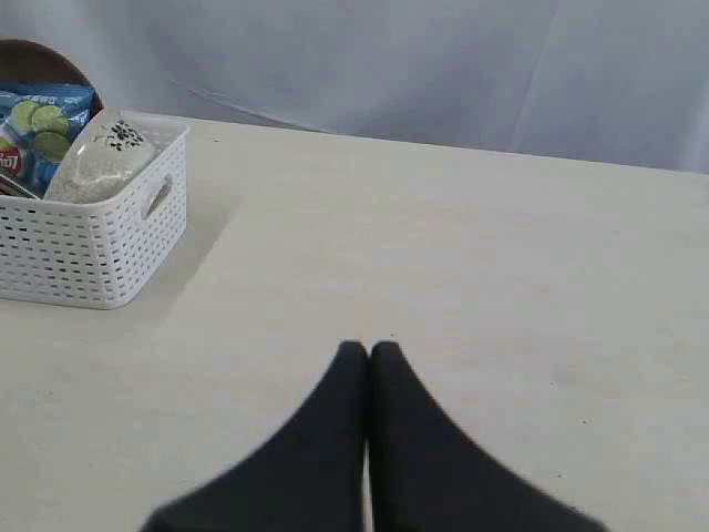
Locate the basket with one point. (95, 251)
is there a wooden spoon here No.
